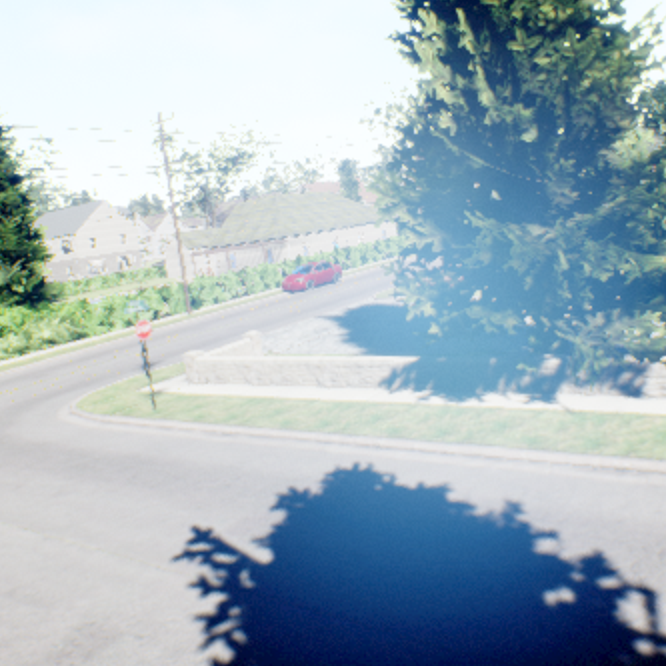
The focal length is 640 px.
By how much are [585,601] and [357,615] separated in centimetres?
235

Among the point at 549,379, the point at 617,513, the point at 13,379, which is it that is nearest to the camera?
the point at 617,513

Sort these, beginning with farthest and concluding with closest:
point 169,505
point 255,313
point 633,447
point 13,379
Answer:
point 255,313
point 13,379
point 169,505
point 633,447

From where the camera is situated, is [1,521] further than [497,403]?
No

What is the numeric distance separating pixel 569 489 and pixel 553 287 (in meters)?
3.80

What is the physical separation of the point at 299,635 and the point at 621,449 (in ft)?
18.5

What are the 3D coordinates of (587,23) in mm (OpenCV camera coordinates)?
(4769, -5800, 11042)

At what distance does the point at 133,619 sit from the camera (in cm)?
810

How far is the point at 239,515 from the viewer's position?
33.9 ft

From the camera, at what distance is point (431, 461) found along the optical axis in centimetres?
1114

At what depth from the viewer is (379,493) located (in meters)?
10.3

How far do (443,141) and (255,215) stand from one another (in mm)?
55289

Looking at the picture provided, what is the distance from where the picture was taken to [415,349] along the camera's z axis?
19.6 meters

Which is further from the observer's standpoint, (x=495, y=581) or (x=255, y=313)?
(x=255, y=313)

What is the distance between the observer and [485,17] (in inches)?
463

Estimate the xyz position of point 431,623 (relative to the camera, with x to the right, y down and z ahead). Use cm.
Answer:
(101, 285, 705)

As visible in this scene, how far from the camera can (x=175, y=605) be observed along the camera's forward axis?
8.23 meters

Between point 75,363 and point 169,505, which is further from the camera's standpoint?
point 75,363

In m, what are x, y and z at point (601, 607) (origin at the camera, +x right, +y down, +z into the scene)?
(2.66, 2.63, 6.81)

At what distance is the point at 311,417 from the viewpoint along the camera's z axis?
14.2 metres

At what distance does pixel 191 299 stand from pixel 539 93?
3023 cm

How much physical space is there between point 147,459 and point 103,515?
249cm

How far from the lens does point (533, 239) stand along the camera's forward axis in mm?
11871
